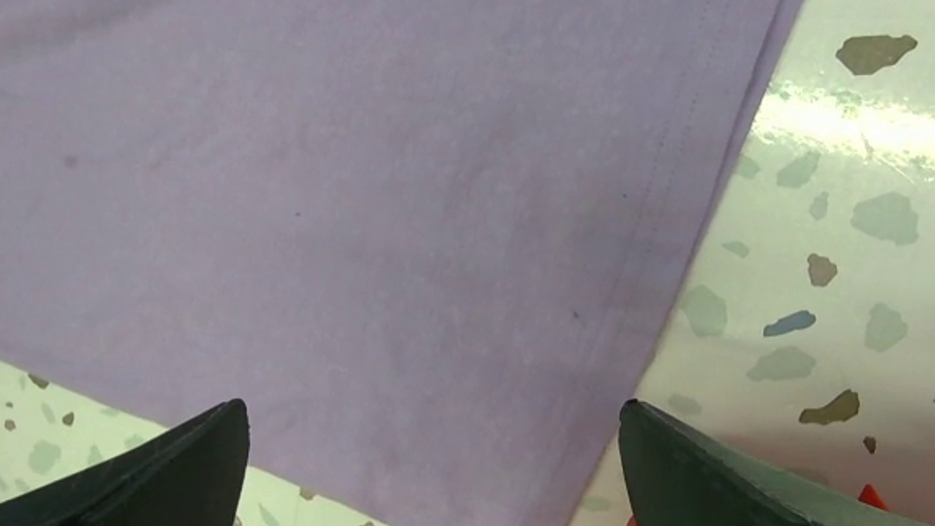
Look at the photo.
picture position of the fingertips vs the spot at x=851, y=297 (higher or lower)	lower
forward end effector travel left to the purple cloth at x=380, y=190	4.7 in
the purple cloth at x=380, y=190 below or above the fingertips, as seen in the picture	above
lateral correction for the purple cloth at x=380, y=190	left 0.8 in
